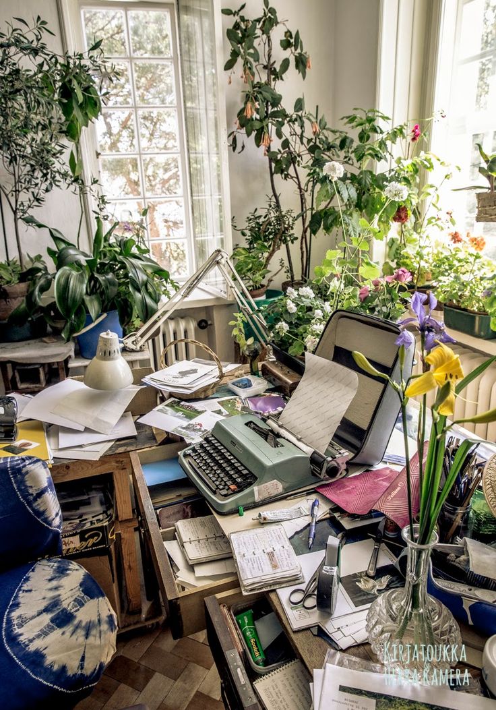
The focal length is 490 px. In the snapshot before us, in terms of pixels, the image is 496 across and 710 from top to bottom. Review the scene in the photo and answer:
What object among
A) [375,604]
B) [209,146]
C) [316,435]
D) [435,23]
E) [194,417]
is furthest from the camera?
[209,146]

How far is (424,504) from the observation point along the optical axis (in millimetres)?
701

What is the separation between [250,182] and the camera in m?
3.00

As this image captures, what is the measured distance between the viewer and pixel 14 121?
2139mm

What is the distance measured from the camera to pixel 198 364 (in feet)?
5.91

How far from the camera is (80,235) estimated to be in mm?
2760

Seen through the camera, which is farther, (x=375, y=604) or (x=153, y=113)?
(x=153, y=113)

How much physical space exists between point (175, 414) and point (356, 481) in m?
0.61

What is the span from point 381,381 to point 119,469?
80 centimetres

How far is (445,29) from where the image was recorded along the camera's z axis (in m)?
2.14

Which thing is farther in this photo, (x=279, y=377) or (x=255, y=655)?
(x=279, y=377)

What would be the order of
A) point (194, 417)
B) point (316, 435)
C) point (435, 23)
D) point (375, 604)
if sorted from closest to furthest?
point (375, 604), point (316, 435), point (194, 417), point (435, 23)

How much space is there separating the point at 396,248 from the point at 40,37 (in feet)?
6.09

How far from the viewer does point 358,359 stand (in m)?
0.74

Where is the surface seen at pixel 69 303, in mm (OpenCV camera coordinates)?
(-724, -208, 1995)

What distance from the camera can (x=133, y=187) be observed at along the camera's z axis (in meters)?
3.01

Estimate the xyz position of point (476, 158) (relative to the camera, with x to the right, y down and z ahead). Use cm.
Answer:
(100, -86, 216)

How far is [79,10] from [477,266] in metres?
2.49

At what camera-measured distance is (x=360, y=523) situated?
3.42ft

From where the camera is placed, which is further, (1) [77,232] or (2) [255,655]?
(1) [77,232]

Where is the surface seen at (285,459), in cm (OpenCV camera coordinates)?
(8, 24, 111)

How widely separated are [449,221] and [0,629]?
2153 mm

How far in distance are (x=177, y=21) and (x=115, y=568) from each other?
2882 mm
